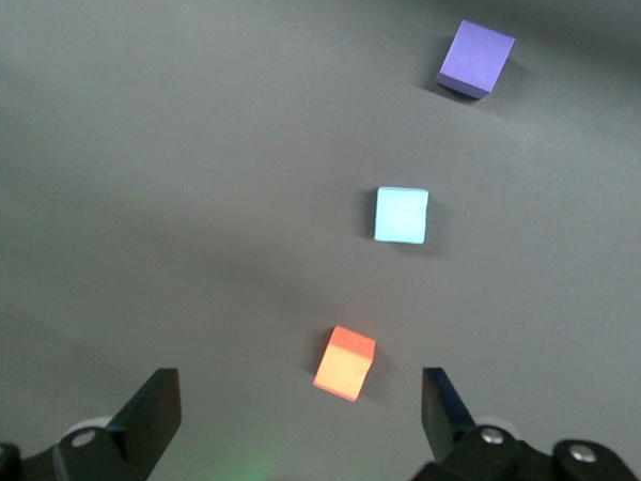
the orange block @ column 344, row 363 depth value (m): 0.543
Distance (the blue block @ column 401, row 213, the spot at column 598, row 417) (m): 0.391
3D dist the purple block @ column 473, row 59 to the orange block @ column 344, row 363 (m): 0.401
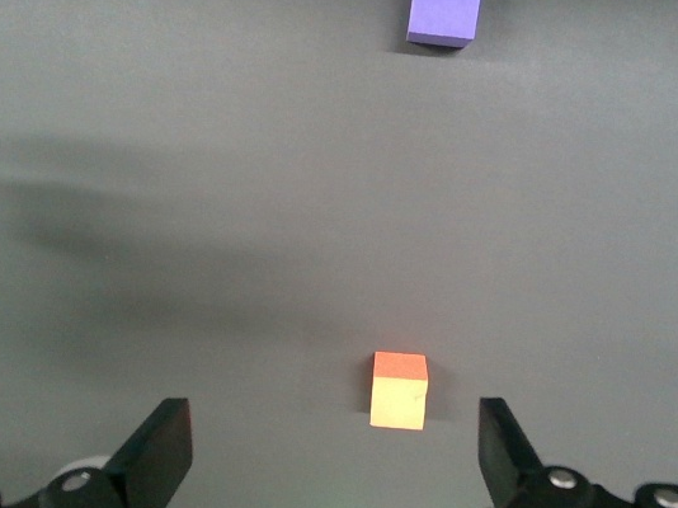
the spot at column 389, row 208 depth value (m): 0.552
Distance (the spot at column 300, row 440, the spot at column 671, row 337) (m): 0.468
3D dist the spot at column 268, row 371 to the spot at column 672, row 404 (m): 0.493
